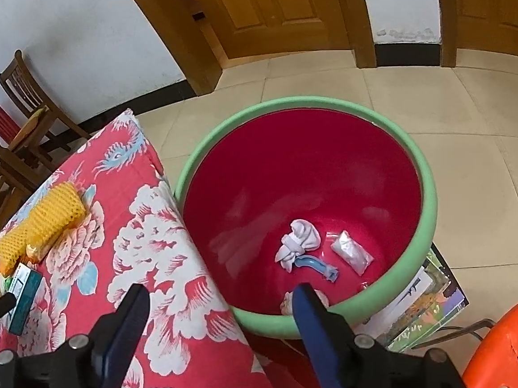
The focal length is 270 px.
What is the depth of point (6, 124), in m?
1.70
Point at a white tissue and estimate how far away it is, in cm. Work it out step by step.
Location: (304, 237)
Edge pixels: (277, 261), (313, 225)
Size in pixels = sqrt((313 - 277)^2 + (261 - 225)^2) = 51 px
Physical size: about 8.3 cm
Distance from the camera = focal length * physical size / size in pixels = 270 * 8.3 / 51 = 43.9 cm
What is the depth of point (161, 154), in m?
1.30
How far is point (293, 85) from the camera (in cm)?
115.6
